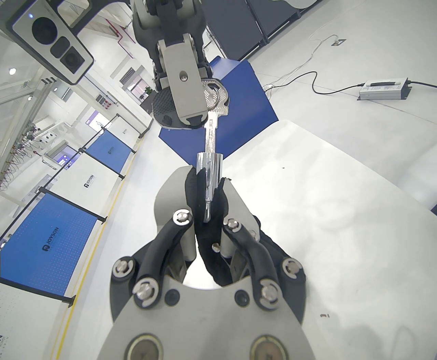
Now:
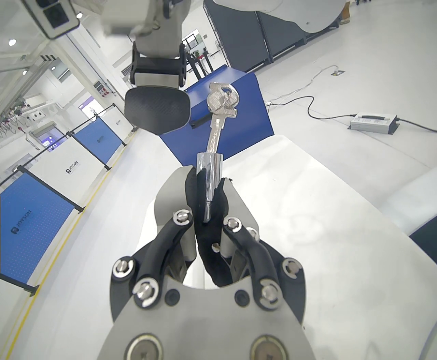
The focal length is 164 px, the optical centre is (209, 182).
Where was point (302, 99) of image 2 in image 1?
[305, 75]
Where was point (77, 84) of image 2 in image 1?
[80, 101]
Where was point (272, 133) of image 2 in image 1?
[276, 119]
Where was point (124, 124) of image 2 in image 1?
[131, 132]
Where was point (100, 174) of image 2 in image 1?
[116, 183]
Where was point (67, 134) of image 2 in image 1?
[80, 150]
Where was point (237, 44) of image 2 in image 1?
[228, 31]
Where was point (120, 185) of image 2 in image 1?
[136, 191]
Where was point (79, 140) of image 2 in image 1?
[91, 154]
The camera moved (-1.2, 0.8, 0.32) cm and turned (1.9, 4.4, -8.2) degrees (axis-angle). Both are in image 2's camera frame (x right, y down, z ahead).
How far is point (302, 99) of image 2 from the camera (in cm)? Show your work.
Same point in image 1: (305, 75)
Lens distortion: too large to triangulate
Depth ~ 187.6 cm
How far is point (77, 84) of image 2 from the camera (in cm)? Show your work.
Same point in image 1: (80, 101)
Lens distortion: too large to triangulate
Depth ~ 478.7 cm
